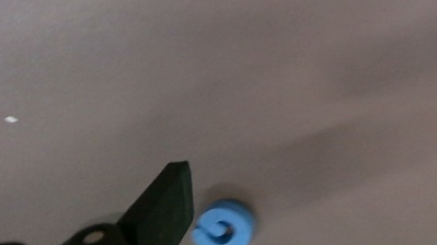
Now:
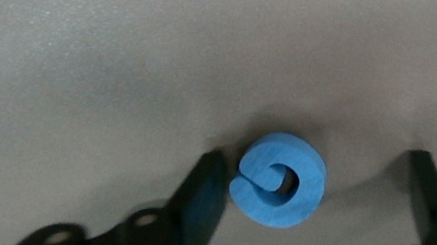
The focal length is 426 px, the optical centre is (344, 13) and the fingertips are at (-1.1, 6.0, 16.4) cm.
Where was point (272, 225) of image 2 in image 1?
out of view
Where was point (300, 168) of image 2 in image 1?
[236, 224]
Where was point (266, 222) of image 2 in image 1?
out of view
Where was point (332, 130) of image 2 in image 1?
[272, 195]
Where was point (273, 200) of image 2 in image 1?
[218, 241]
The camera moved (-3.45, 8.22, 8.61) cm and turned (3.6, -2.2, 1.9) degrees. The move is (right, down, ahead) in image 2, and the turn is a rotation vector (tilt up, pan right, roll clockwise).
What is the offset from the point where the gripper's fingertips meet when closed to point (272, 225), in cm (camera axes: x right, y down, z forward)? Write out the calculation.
Same point in image 1: out of view, so can't triangulate
Depth: about 14.4 cm
Right of the camera = (x - centre x) * depth / focal length = (272 - 344) * 14.4 / 426 = -2.4 cm
Down from the camera = (y - centre y) * depth / focal length = (225 - 13) * 14.4 / 426 = 7.2 cm
From the fingertips = (right, down, depth) - fingertips = (-2.4, 7.2, 14.4) - (-1.1, 6.0, 16.4) = (-1.3, 1.2, -2.0) cm
Would closing now pinch that exact spot? maybe
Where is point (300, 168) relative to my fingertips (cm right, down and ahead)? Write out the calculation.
Same point in image 1: (236, 224)
Lens distortion: small
Without the rotation = (236, 224) rotated by (-3.6, 2.2, -1.9) degrees = (258, 260)
Parallax in y = 260 - 168 = 92 px
Pixels from centre = 260 - 13 = 247 px
Depth = (focal length * move down - pixels from centre * move ahead) / parallax = (426 * 8.22 - 247 * 8.61) / 92 = (3501.72 - 2126.67) / 92 = 1375.05 / 92 = 14.9 cm
Right of the camera = (x - centre x) * depth / focal length = (300 - 344) * 14.9 / 426 = -1.5 cm
Down from the camera = (y - centre y) * depth / focal length = (168 - 13) * 14.9 / 426 = 5.4 cm
From the fingertips = (right, down, depth) - fingertips = (-1.5, 5.4, 14.9) - (-1.1, 6.0, 16.4) = (-0.4, -0.6, -1.5) cm
Would closing now pinch that exact spot? yes
